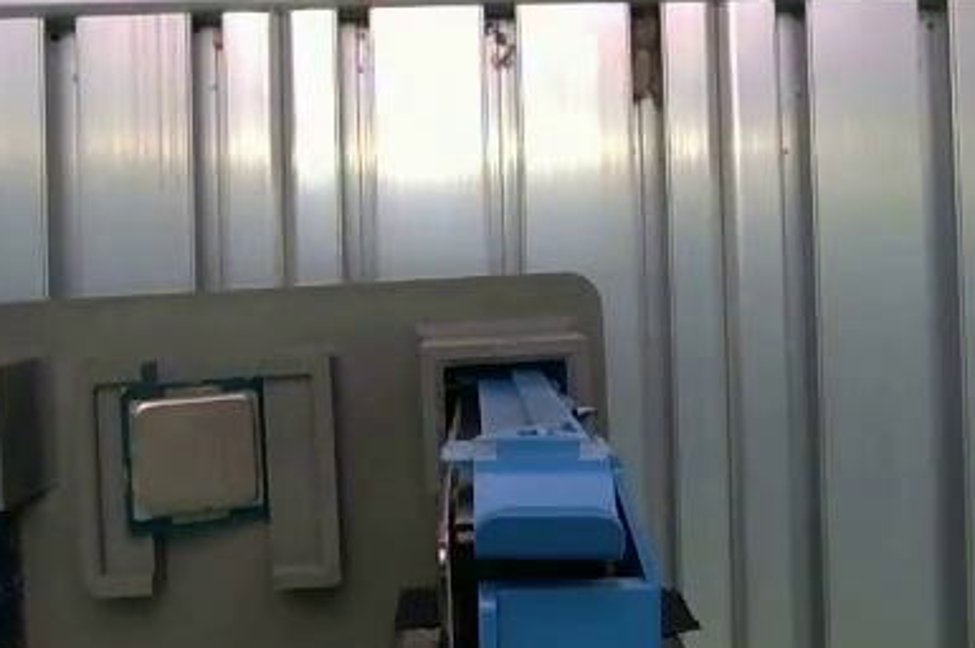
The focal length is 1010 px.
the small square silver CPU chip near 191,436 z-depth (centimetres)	25.3
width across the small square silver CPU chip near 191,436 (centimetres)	3.2
